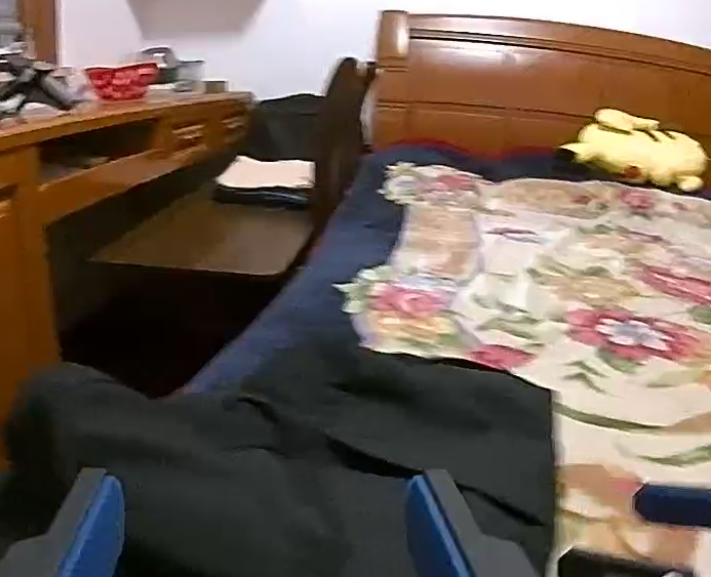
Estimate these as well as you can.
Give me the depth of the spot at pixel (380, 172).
~1.70 m
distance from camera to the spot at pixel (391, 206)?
~1.44 m
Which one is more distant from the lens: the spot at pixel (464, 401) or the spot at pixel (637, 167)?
The spot at pixel (637, 167)
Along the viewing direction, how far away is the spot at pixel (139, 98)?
~1.70 m
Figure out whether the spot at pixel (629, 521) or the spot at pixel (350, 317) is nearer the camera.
The spot at pixel (629, 521)
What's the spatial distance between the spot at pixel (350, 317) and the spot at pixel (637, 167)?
~1.27 m
